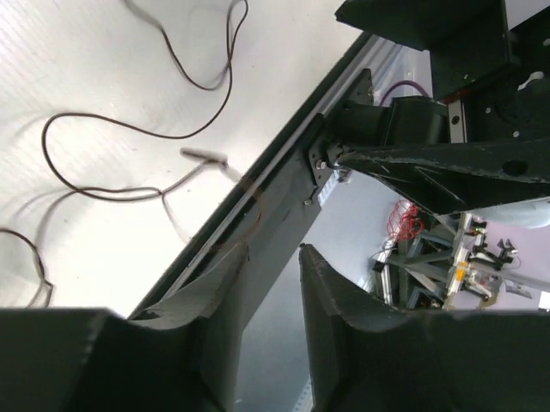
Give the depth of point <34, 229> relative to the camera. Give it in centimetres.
20.7 cm.
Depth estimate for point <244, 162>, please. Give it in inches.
13.9 in.
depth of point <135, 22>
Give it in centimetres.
22.3 cm.
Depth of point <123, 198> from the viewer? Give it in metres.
0.250 m.
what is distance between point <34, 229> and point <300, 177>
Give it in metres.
0.301 m.
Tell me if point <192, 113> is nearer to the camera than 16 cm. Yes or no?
No.
